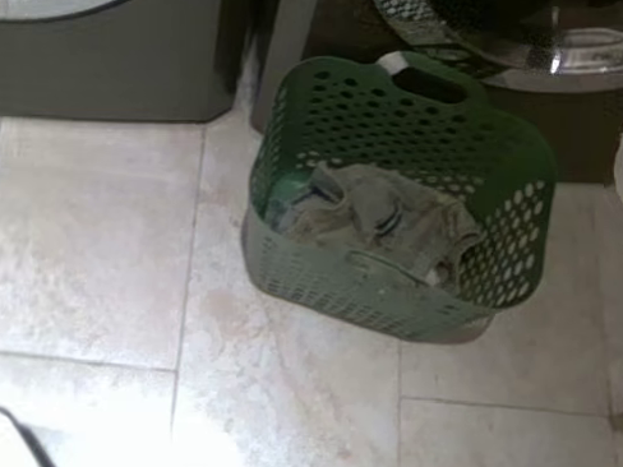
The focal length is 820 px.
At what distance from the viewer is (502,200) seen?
1.234m

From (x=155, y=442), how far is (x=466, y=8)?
0.722 metres

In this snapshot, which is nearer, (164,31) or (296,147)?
(164,31)

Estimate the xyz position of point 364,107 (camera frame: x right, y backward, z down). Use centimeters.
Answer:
(7.1, -118.0, -17.9)

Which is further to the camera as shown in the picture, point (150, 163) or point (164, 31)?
point (150, 163)

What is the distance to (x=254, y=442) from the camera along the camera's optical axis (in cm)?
121.7

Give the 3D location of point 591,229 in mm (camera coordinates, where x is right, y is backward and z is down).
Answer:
(464, -1447, -11)

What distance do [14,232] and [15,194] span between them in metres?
0.063

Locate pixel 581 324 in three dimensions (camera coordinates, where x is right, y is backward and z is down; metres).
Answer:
(0.422, -1.377, 0.141)

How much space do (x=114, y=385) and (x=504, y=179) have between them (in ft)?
2.083

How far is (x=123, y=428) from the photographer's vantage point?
3.896 ft

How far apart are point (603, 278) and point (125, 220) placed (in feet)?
2.558

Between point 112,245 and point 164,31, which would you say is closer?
point 164,31

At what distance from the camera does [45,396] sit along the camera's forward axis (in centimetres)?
118.3

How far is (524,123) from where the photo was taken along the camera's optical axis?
1139mm

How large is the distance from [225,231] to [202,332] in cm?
16.6

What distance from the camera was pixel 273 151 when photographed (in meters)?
1.166

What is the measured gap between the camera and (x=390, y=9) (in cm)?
100.5

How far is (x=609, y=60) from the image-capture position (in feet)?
3.566

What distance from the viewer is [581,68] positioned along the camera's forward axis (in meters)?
1.095

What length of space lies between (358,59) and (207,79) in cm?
25.4
